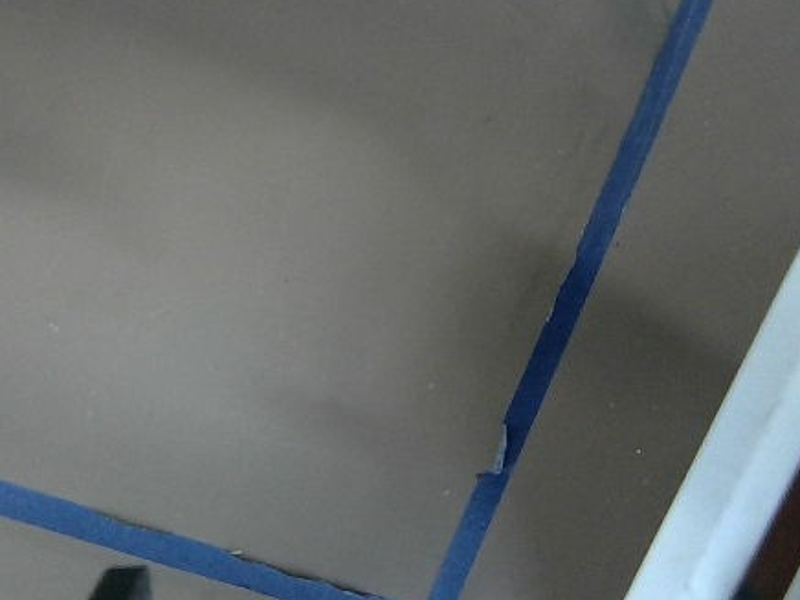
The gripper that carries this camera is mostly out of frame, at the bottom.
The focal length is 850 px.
fingertip move to the white handle at pixel (777, 433) (L/R, U/D, F/B) = 6 cm to the right; 3 cm up; 2 cm back
